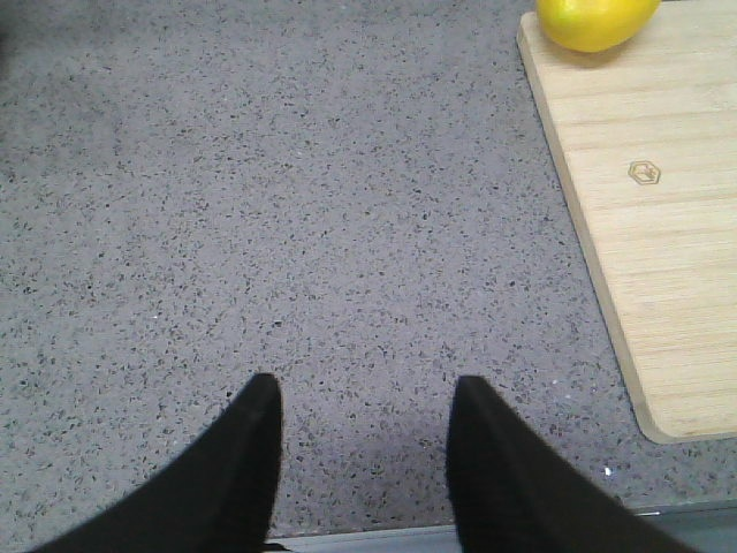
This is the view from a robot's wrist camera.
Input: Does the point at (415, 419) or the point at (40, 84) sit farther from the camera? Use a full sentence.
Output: Measured from the camera, the farther of the point at (415, 419) and the point at (40, 84) is the point at (40, 84).
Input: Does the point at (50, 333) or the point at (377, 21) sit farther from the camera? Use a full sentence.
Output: Measured from the camera, the farther of the point at (50, 333) and the point at (377, 21) is the point at (377, 21).
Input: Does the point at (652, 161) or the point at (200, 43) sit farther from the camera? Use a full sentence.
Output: Measured from the camera, the farther of the point at (652, 161) and the point at (200, 43) is the point at (200, 43).
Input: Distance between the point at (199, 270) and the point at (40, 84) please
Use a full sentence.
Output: From the point at (199, 270) to the point at (40, 84) it is 18.7cm.
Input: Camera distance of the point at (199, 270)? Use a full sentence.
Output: Measured from the camera, the point at (199, 270) is 31.1cm away.
